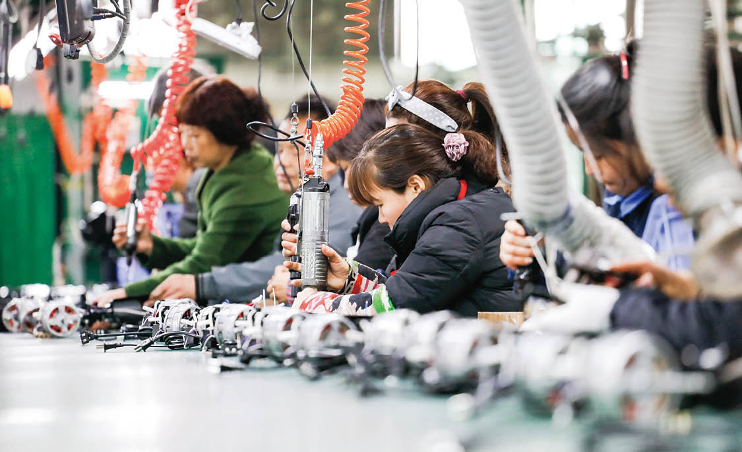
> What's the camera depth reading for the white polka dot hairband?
Estimated at 2.94 m.
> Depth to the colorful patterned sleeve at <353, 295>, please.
That's 2.70 m.
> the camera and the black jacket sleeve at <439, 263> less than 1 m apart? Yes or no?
no
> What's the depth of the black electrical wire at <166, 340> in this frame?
Depth: 2.79 m.
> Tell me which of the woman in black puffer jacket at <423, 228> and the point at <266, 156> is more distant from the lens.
The point at <266, 156>, it's more distant.
